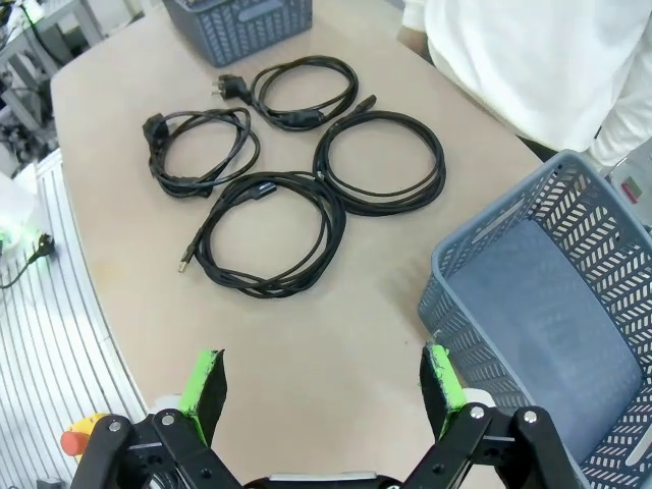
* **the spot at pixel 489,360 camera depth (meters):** 0.263
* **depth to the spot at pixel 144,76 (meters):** 0.570
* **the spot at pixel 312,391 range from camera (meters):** 0.358
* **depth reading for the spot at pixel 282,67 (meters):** 0.527
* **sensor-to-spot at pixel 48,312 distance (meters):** 0.556
